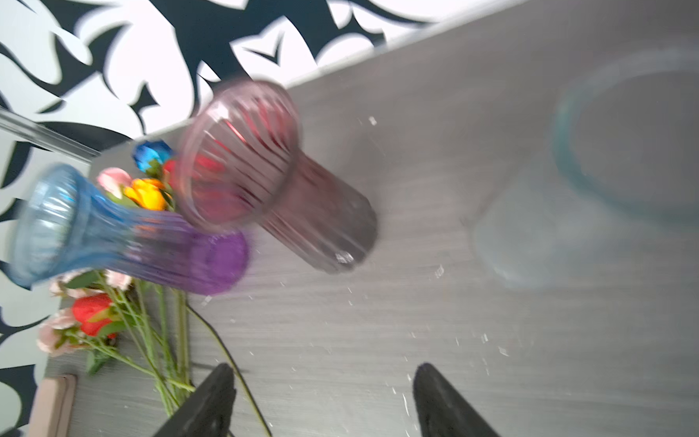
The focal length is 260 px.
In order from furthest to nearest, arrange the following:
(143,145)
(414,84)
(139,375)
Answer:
(143,145), (139,375), (414,84)

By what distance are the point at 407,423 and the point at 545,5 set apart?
0.474 m

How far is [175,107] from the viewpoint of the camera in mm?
535

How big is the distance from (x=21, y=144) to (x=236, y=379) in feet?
2.261

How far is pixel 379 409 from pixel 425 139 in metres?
0.301

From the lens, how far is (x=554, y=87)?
311 mm

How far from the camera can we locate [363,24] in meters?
0.401

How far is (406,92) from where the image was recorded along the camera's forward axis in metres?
0.373

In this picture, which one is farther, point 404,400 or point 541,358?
point 404,400

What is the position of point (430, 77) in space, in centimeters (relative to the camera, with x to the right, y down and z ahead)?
(10.7, -17.6, 36.6)

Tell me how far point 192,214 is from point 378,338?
0.235 metres

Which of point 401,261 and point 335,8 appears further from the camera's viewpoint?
point 335,8

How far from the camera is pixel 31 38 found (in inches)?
15.29

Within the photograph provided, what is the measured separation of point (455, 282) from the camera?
292 mm

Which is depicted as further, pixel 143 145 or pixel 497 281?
pixel 143 145

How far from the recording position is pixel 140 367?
0.406 meters

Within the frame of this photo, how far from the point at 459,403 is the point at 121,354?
599 millimetres

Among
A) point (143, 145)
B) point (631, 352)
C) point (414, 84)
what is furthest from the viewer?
point (143, 145)

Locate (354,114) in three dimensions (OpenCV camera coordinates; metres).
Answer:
(0.006, -0.143, 0.393)

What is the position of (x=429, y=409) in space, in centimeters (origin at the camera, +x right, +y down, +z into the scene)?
(2.6, 5.8, 8.6)

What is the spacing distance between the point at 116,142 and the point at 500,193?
83.6 centimetres

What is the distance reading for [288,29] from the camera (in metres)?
0.403

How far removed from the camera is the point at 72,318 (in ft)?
1.469
